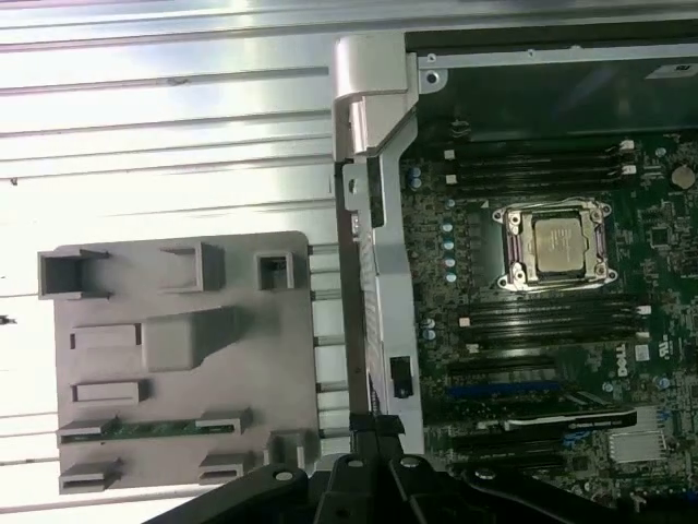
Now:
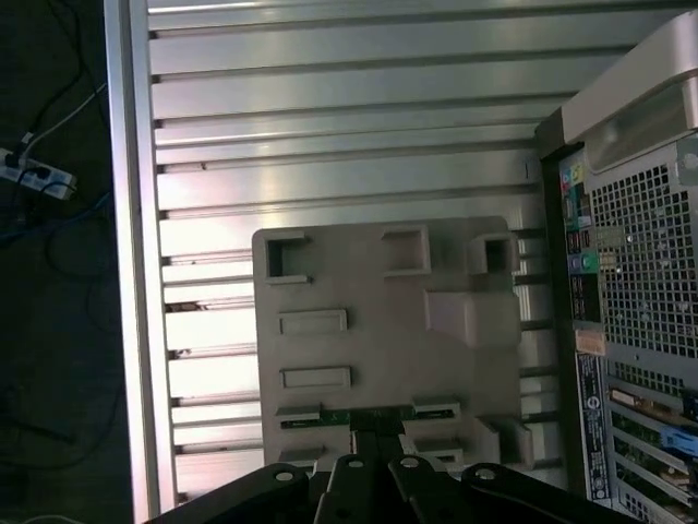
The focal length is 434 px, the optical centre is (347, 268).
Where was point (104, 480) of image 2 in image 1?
hidden
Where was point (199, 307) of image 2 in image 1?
[7, 321]
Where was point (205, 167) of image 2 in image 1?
[16, 183]
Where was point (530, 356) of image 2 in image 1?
[333, 371]
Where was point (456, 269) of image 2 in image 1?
[252, 284]
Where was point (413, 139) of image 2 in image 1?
[217, 155]
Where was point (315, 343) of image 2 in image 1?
[112, 356]
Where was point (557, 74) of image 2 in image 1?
hidden
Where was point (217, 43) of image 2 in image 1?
[27, 61]
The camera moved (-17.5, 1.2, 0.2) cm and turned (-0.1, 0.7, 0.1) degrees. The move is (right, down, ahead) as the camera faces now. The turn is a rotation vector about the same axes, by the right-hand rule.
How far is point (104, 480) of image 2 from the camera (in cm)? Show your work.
In image 1: hidden, so can't triangulate
Estimated depth ≈ 114.0 cm
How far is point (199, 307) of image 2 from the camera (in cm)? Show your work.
In image 1: (7, 321)
Lens distortion: small
Corrected for the turn = (7, 321) rotated by (0.1, -0.7, -0.1) degrees = (-1, 321)
Parallax in x = -1 − 199 = -200 px
Pixels from centre = -1 − 347 = -348 px
Depth = (focal length × move right − pixels from centre × move ahead) / parallax = (434 × (-17.5) − (-348) × 0.2) / (-200) = (-7595 − (-69.6)) / (-200) = -7525.4 / (-200) = 37.6 cm
